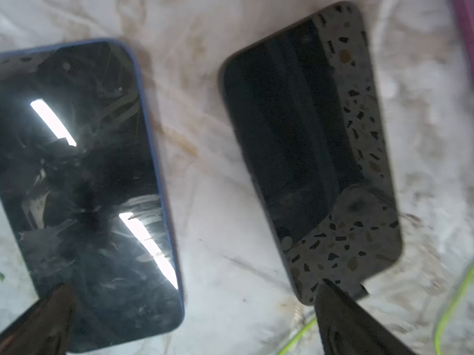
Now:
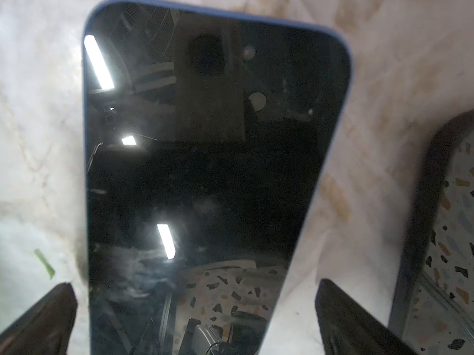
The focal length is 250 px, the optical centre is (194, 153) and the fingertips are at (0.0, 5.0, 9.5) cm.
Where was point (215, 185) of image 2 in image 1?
[81, 157]
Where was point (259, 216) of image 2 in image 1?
[123, 170]
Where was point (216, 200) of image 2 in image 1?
[89, 167]
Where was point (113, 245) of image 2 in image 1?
[33, 229]
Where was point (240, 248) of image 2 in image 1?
[122, 197]
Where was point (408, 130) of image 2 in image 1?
[204, 81]
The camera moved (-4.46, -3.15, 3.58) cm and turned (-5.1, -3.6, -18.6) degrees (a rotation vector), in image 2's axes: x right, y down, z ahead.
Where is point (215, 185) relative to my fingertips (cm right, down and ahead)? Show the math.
Same point in image 1: (81, 157)
Lens distortion: small
Without the rotation = (81, 157) rotated by (5.1, 3.6, 18.6) degrees = (106, 102)
Shift in x = 106 - 215 = -109 px
Pixels from centre = 106 - 194 = -88 px
Depth = (focal length * move right - pixels from centre * move ahead) / shift = (250 * (-4.46) - (-88) * 3.58) / (-109) = (-1115 - (-315.04)) / (-109) = -799.96 / (-109) = 7.3 cm
Right of the camera = (x - centre x) * depth / focal length = (215 - 194) * 7.3 / 250 = 0.6 cm
Down from the camera = (y - centre y) * depth / focal length = (185 - 153) * 7.3 / 250 = 0.9 cm
From the fingertips = (right, down, depth) - fingertips = (0.6, 0.9, 7.3) - (0.0, 5.0, 9.5) = (0.6, -4.1, -2.2) cm
Is that point where the fingertips would close? no
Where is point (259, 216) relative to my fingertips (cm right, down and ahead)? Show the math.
Same point in image 1: (123, 170)
Lens distortion: small
Without the rotation = (123, 170) rotated by (5.1, 3.6, 18.6) degrees = (141, 127)
Shift in x = 141 - 259 = -118 px
Pixels from centre = 141 - 194 = -53 px
Depth = (focal length * move right - pixels from centre * move ahead) / shift = (250 * (-4.46) - (-53) * 3.58) / (-118) = (-1115 - (-189.74)) / (-118) = -925.26 / (-118) = 7.8 cm
Right of the camera = (x - centre x) * depth / focal length = (259 - 194) * 7.8 / 250 = 2.0 cm
Down from the camera = (y - centre y) * depth / focal length = (216 - 153) * 7.8 / 250 = 2.0 cm
From the fingertips = (right, down, depth) - fingertips = (2.0, 2.0, 7.8) - (0.0, 5.0, 9.5) = (2.0, -3.0, -1.7) cm
Is that point where the fingertips would close? no
